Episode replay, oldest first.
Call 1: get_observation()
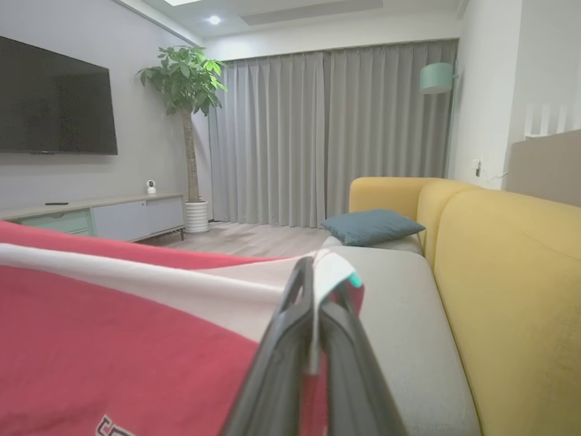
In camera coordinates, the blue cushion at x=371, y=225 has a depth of 1.66 m.
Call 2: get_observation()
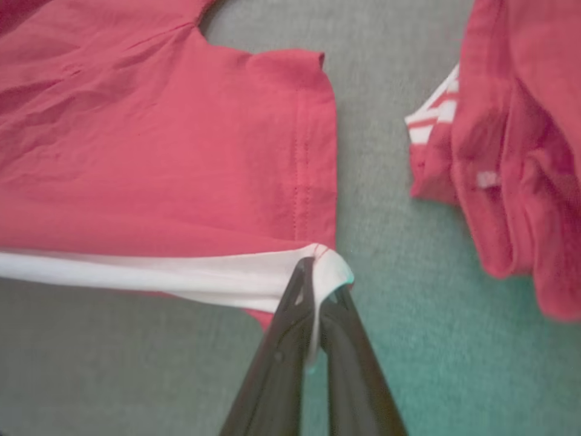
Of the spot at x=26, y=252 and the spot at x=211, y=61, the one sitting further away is the spot at x=211, y=61.
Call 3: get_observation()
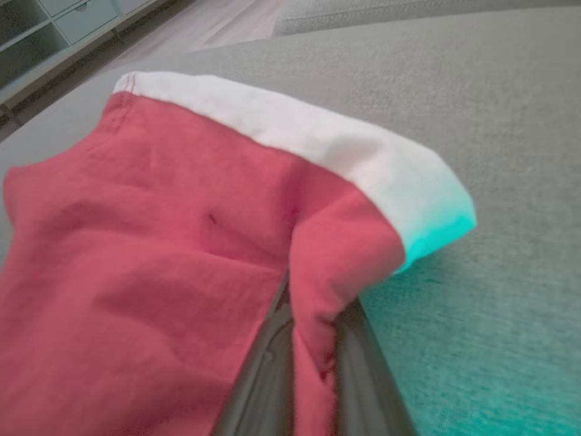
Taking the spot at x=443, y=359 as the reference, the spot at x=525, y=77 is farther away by 0.06 m.
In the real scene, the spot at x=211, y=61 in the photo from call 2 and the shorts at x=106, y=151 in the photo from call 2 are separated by 0.08 m, point to point.
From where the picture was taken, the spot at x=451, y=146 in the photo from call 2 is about 0.12 m away.
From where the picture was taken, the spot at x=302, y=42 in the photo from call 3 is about 0.27 m away.
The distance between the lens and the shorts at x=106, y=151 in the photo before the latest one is 0.18 m.
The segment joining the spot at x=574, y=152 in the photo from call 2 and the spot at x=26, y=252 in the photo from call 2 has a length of 0.23 m.
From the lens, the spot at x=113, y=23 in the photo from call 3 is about 2.04 m away.
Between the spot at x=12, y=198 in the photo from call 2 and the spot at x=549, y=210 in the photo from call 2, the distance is 0.26 m.
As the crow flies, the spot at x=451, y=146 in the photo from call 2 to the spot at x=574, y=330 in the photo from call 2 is 0.09 m.
